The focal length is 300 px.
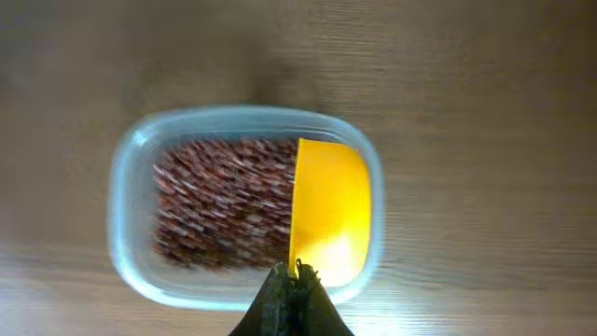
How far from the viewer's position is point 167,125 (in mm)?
179

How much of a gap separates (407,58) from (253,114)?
156mm

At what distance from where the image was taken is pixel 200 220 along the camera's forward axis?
211mm

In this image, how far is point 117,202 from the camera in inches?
6.97

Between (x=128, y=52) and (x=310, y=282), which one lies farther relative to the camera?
(x=128, y=52)

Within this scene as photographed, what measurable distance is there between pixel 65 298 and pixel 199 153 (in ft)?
0.572

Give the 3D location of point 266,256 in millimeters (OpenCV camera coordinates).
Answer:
(-21, 62, 211)

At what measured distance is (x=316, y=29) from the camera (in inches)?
10.12

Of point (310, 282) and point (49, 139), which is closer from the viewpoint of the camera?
point (310, 282)

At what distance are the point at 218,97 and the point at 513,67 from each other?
256 millimetres

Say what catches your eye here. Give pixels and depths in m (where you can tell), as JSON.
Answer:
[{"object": "scoop", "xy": [330, 215]}, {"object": "tub", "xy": [131, 187], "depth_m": 0.181}]

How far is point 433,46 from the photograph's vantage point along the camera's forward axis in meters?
0.259

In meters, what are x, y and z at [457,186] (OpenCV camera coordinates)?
(0.138, 0.016, 0.256)

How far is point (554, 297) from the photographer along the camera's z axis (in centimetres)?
25.6

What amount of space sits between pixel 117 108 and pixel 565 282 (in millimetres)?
408

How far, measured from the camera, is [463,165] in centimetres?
25.7

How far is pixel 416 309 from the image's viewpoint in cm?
25.3

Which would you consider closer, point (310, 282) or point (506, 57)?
point (310, 282)
